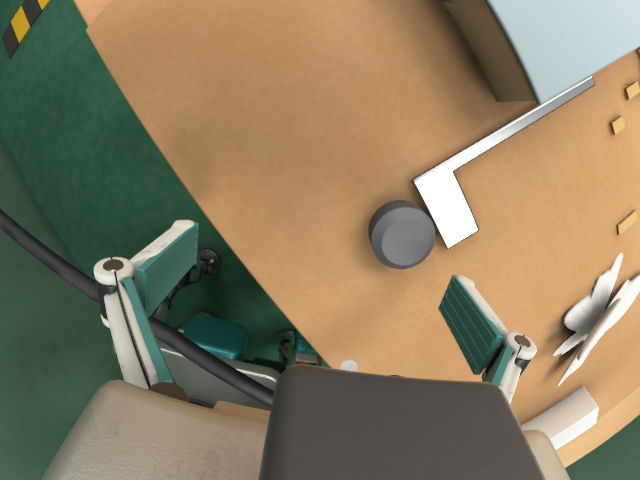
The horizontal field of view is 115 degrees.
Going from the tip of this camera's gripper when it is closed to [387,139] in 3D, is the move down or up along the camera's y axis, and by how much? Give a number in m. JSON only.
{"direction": "up", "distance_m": 0.081}

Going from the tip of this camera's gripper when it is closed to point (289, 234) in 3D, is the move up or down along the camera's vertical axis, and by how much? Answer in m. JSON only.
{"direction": "up", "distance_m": 0.020}

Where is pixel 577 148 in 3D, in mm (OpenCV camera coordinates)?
(208, -74, 190)

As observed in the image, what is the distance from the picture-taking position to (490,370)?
0.11 m

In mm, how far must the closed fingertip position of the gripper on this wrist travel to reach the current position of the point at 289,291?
77

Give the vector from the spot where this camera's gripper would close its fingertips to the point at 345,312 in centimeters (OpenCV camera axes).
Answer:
(1.7, 4.2, 7.5)

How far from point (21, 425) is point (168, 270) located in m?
1.08

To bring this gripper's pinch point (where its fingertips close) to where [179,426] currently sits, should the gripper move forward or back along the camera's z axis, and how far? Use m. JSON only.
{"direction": "back", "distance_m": 0.130}

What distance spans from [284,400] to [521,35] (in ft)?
0.63

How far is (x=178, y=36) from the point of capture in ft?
0.56

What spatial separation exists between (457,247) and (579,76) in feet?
0.49

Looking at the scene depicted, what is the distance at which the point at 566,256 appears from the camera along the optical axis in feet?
0.74

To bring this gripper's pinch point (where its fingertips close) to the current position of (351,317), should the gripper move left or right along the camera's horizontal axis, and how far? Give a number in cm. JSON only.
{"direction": "right", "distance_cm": 2.2}

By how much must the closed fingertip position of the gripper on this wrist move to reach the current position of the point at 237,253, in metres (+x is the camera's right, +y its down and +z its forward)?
(-0.064, -0.006, 0.058)

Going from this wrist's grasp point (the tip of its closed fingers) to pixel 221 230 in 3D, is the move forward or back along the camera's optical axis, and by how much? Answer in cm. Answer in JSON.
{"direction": "forward", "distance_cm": 5.1}

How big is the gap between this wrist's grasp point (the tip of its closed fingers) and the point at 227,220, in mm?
89

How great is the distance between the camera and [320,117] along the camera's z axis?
0.633ft

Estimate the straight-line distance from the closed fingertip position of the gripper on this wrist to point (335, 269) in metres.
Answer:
0.06

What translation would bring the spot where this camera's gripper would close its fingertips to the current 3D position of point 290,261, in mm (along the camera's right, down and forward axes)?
(-25, 0, 59)

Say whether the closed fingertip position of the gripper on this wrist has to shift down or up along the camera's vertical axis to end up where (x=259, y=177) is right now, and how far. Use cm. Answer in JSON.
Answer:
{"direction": "up", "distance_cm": 5.8}
